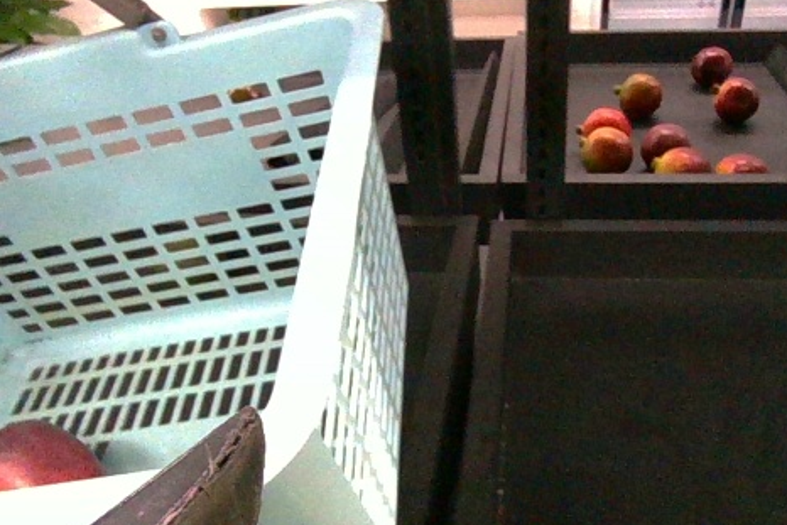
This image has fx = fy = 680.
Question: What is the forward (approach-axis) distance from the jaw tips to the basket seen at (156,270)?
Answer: 342 millimeters

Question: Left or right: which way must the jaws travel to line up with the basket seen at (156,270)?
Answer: left

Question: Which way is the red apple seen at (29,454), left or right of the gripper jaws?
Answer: left

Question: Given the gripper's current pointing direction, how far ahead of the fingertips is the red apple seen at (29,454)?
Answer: 189 millimeters

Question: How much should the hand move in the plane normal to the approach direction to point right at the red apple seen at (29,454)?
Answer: left by 254 millimeters; down by 189 millimeters

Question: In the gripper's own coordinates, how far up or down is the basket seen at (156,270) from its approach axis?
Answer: down by 160 millimeters

